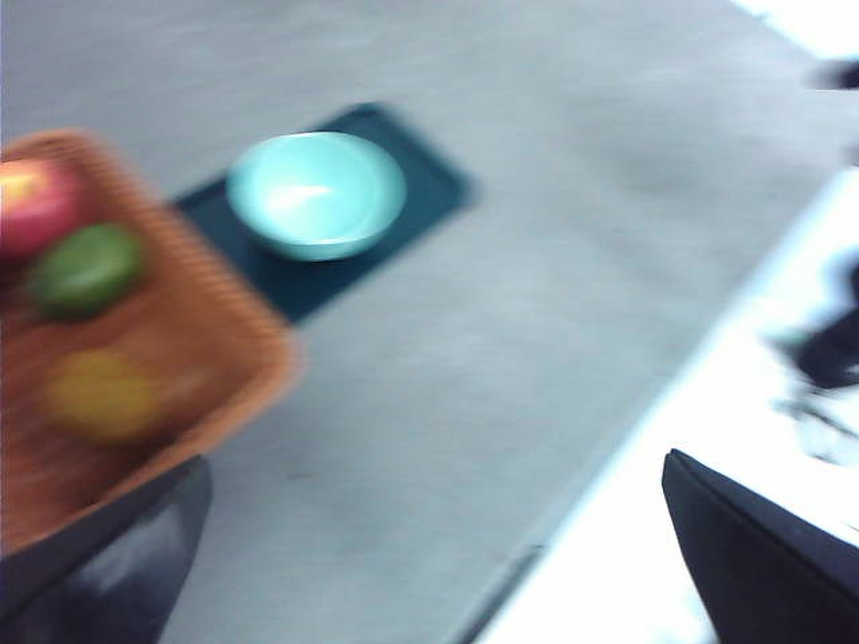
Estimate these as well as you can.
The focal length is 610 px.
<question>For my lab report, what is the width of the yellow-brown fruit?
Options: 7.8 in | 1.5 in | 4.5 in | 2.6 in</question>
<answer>2.6 in</answer>
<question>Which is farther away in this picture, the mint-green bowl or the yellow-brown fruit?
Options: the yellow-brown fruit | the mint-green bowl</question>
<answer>the mint-green bowl</answer>
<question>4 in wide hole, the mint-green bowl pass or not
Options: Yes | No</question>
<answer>No</answer>
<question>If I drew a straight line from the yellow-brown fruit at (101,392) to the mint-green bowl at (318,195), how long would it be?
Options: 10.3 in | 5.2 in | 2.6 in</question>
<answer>10.3 in</answer>
